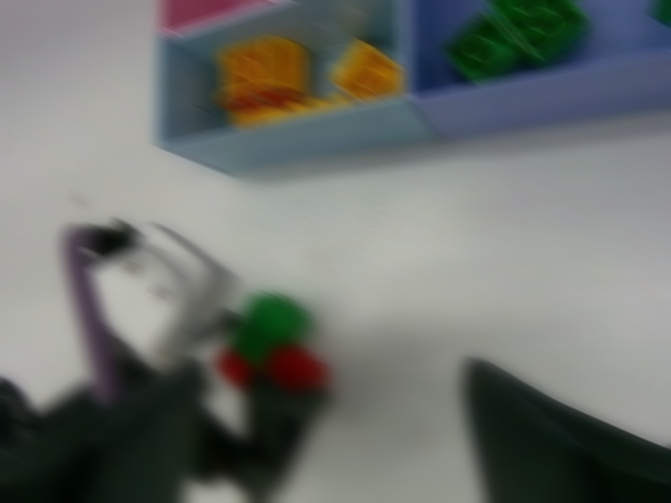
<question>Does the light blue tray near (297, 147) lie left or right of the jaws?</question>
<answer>Left</answer>
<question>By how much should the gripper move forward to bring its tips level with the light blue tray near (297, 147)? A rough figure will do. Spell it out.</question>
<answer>Two hundred sixteen millimetres</answer>
